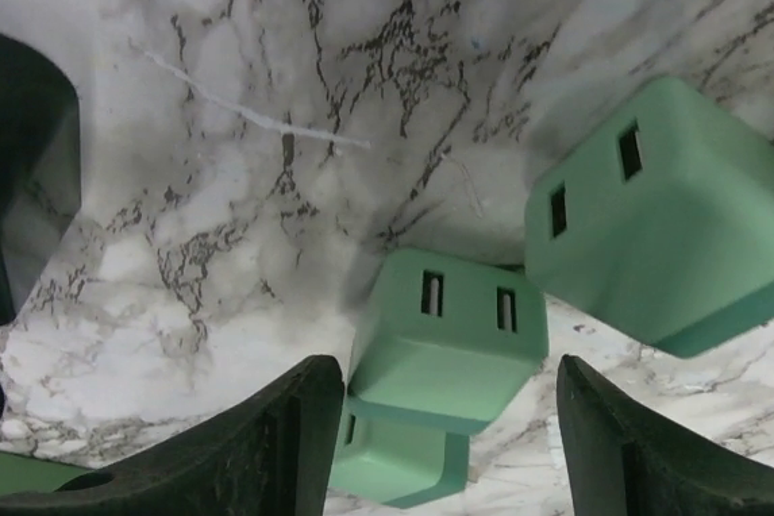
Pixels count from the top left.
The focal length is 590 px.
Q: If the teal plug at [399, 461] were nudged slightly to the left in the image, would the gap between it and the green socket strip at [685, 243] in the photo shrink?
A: no
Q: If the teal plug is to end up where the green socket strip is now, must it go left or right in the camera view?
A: right
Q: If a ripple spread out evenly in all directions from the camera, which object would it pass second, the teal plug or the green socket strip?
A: the teal plug
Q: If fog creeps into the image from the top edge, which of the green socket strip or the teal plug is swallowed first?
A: the green socket strip
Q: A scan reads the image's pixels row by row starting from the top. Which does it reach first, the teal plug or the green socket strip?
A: the green socket strip
